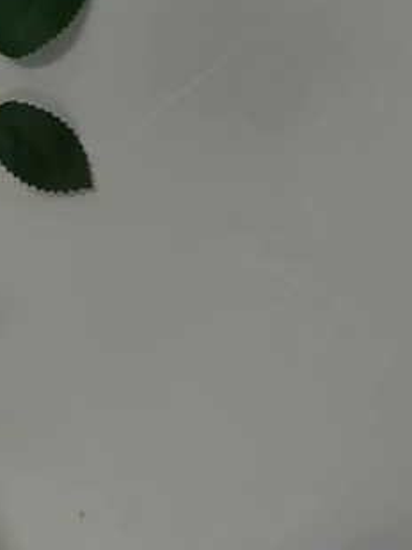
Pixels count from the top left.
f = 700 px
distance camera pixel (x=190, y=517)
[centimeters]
Approx. 28 cm
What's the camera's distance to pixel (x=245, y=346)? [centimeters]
Approx. 28 cm
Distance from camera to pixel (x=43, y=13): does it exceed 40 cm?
No
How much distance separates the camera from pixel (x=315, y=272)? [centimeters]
Approx. 28 cm
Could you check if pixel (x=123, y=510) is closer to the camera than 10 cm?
No
